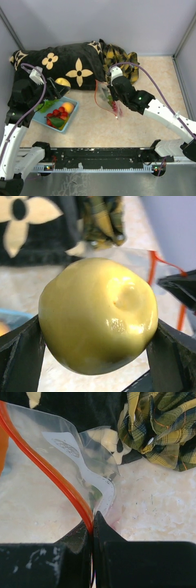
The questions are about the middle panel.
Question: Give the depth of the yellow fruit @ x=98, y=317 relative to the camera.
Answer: ~9.4 centimeters

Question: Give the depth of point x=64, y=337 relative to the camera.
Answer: ~9.9 centimeters

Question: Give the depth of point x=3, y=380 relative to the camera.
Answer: ~7.5 centimeters

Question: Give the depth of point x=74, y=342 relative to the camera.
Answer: ~9.8 centimeters

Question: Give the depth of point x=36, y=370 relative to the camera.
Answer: ~11.5 centimeters

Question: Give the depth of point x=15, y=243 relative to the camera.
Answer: ~34.2 centimeters

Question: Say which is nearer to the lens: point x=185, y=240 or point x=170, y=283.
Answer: Point x=170, y=283

